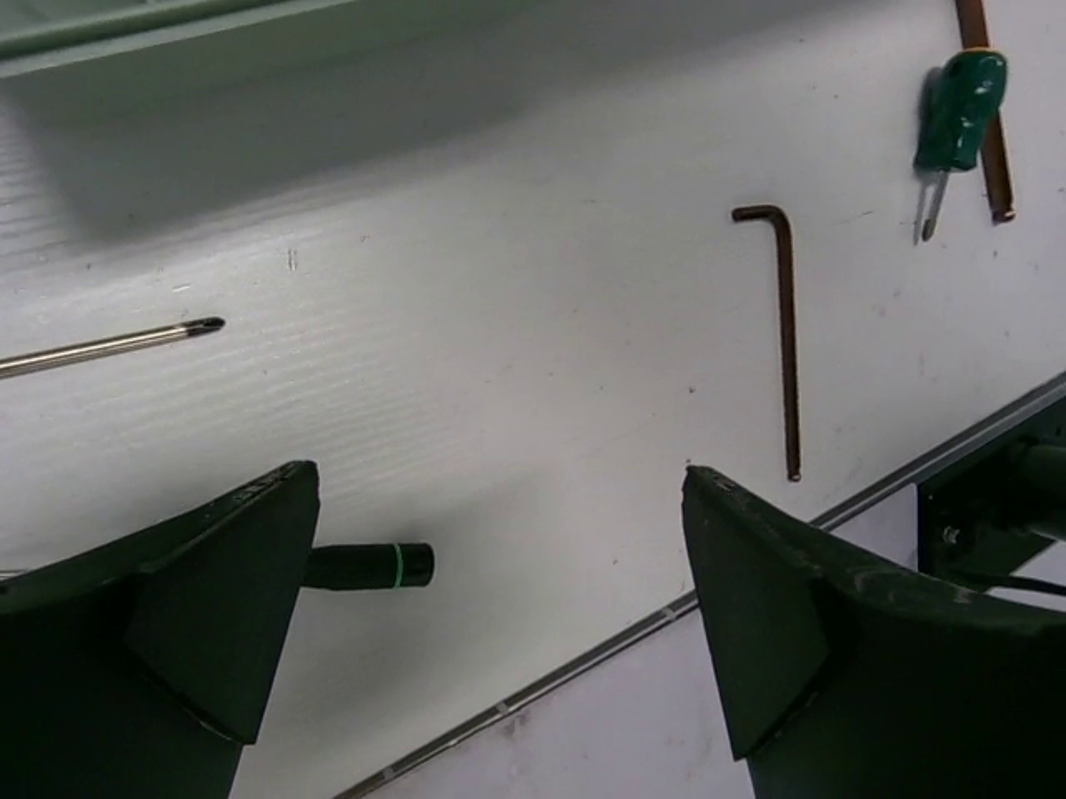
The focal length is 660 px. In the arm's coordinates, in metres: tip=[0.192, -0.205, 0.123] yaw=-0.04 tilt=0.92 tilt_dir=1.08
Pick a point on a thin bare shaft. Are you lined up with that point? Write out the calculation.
Thin bare shaft: pixel (117, 345)
Going straight down, the gripper lands at: (364, 428)
Error right in the image: about -0.077 m
Error up in the image: about 0.031 m
Image right, in the arm's axes = (cos(yaw), sin(yaw)) = (cos(-0.04), sin(-0.04)) = (0.999, -0.040)
Image up, in the arm's axes = (-sin(yaw), cos(yaw)) = (0.040, 0.999)
Move = error right * image right + error up * image up = -0.077 * (0.999, -0.040) + 0.031 * (0.040, 0.999) = (-0.076, 0.034) m
New position = tip + move = (0.192, -0.205) + (-0.076, 0.034) = (0.116, -0.171) m
Distance to move = sqrt((-0.076)^2 + 0.034^2) = 0.083 m
Lined up (within 0.02 m)? 0.083 >= 0.02, so no
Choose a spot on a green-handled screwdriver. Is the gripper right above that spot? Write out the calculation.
Green-handled screwdriver: pixel (958, 117)
Going straight down, the gripper lands at: (364, 428)
Error right in the image: about 0.312 m
Error up in the image: about 0.154 m
Image right, in the arm's axes = (cos(yaw), sin(yaw)) = (cos(-0.04), sin(-0.04)) = (0.999, -0.040)
Image up, in the arm's axes = (-sin(yaw), cos(yaw)) = (0.040, 0.999)
Move = error right * image right + error up * image up = 0.312 * (0.999, -0.040) + 0.154 * (0.040, 0.999) = (0.318, 0.141) m
New position = tip + move = (0.192, -0.205) + (0.318, 0.141) = (0.510, -0.064) m
Distance to move = sqrt(0.318^2 + 0.141^2) = 0.348 m
Lined up (within 0.02 m)? 0.348 >= 0.02, so no
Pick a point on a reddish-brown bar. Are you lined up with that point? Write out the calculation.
Reddish-brown bar: pixel (995, 167)
Going straight down, the gripper lands at: (364, 428)
Error right in the image: about 0.385 m
Error up in the image: about 0.140 m
Image right, in the arm's axes = (cos(yaw), sin(yaw)) = (cos(-0.04), sin(-0.04)) = (0.999, -0.040)
Image up, in the arm's axes = (-sin(yaw), cos(yaw)) = (0.040, 0.999)
Move = error right * image right + error up * image up = 0.385 * (0.999, -0.040) + 0.140 * (0.040, 0.999) = (0.390, 0.124) m
New position = tip + move = (0.192, -0.205) + (0.390, 0.124) = (0.582, -0.081) m
Distance to move = sqrt(0.390^2 + 0.124^2) = 0.409 m
Lined up (within 0.02 m)? 0.409 >= 0.02, so no
